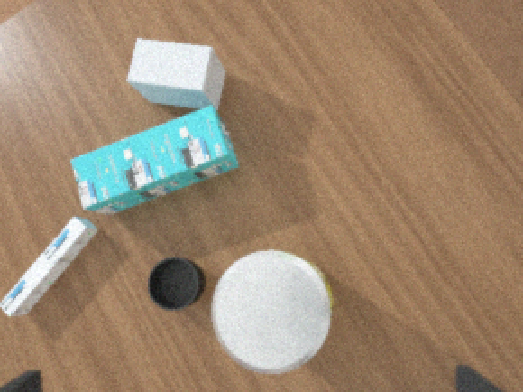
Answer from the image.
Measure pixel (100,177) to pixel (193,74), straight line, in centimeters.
12 cm
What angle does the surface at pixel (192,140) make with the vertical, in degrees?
90 degrees
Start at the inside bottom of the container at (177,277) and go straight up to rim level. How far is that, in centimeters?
2 cm
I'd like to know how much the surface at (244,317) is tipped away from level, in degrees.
0 degrees
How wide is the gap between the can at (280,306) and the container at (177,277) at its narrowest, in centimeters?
4 cm
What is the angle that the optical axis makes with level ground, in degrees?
75 degrees
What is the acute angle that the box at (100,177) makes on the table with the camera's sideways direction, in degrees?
18 degrees
